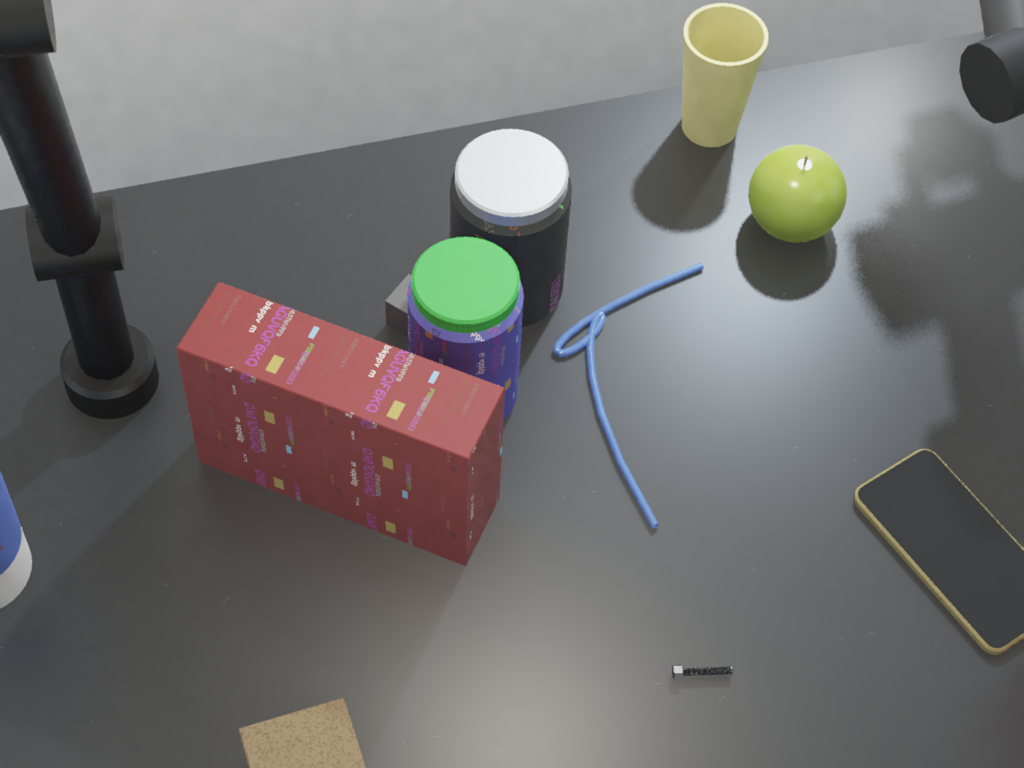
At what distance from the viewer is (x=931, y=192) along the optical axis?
1.567m

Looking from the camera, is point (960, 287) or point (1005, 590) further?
point (960, 287)

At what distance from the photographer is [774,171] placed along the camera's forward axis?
1488 mm

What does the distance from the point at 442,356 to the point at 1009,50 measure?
1.488ft

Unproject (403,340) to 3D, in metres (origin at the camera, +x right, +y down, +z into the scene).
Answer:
(-0.084, -0.034, 1.468)

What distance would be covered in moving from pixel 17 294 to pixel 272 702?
1.333 ft

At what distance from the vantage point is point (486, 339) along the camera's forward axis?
1.316 m

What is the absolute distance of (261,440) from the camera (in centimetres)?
133.4

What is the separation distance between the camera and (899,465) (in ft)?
4.627

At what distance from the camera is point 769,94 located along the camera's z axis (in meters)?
1.621

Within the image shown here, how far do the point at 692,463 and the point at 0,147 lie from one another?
2.837ft

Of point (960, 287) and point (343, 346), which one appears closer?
point (343, 346)

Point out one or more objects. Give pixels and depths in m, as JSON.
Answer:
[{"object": "bolt", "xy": [699, 671], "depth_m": 1.315}, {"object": "phone", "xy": [951, 546], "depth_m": 1.374}]

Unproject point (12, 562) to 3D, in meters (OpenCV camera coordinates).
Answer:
(-0.344, 0.123, 1.307)

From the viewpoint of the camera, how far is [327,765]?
1.225 metres

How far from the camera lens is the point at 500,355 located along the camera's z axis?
1343mm

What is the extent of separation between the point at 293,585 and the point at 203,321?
0.202 meters
